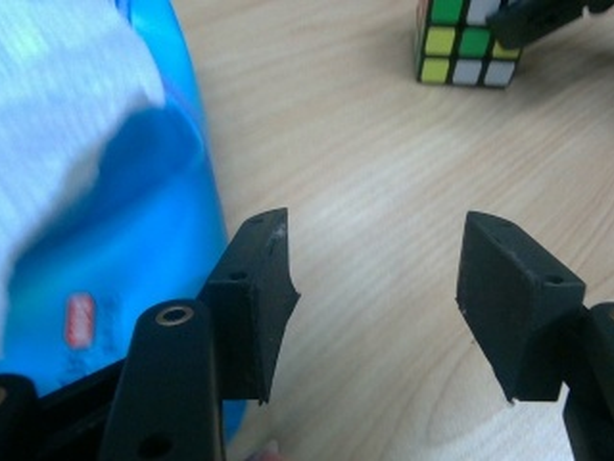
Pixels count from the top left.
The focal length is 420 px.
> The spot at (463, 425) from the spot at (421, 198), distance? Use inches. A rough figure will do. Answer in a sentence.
Measured point to point, the spot at (463, 425) and the spot at (421, 198) are 4 inches apart.
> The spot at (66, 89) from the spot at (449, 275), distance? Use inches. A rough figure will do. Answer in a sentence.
Measured point to point, the spot at (66, 89) and the spot at (449, 275) are 6 inches apart.
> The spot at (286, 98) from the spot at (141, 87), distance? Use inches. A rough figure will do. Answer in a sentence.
Measured point to point, the spot at (286, 98) and the spot at (141, 87) are 4 inches apart.
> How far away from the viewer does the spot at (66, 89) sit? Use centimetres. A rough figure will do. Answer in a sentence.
Seen from the camera, the spot at (66, 89) lies at a depth of 14 centimetres.
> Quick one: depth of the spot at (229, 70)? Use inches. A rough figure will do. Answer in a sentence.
The spot at (229, 70) has a depth from the camera of 10 inches.
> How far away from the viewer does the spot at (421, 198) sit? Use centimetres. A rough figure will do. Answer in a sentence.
The camera is separated from the spot at (421, 198) by 20 centimetres.
